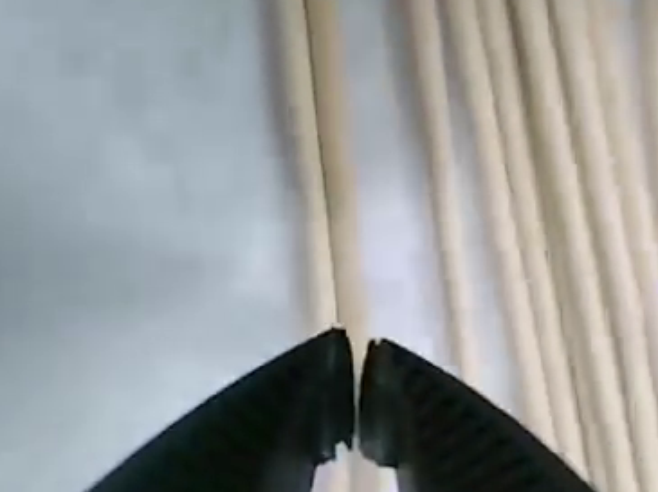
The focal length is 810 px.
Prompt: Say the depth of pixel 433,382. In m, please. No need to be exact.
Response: 0.12 metres.

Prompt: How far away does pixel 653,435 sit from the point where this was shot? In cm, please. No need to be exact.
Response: 17 centimetres.

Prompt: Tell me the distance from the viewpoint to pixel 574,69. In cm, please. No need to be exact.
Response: 15 centimetres.

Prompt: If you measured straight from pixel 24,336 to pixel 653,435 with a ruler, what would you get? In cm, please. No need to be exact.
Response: 13 centimetres.

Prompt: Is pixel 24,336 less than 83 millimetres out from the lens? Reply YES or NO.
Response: NO.

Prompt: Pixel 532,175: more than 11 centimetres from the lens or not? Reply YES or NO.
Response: YES.

